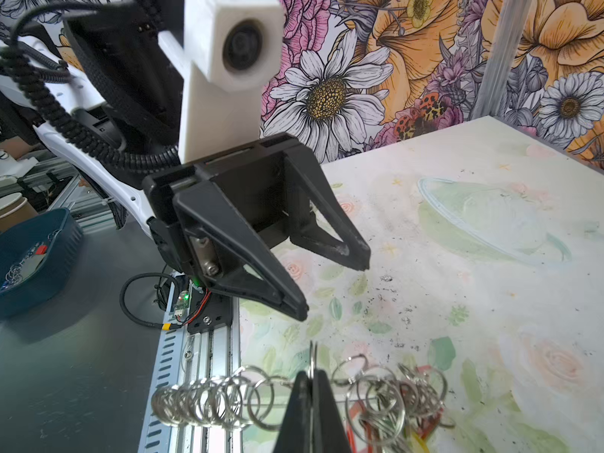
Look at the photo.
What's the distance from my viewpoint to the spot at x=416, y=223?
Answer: I'd say 46.8cm.
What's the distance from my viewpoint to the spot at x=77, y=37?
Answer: I'd say 14.8cm.
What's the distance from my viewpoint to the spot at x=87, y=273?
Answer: I'd say 55.0cm.
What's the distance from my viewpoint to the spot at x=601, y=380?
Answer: I'd say 26.0cm.
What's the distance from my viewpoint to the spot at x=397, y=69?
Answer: I'd say 62.3cm.
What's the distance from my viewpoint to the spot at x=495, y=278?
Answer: I'd say 36.5cm.
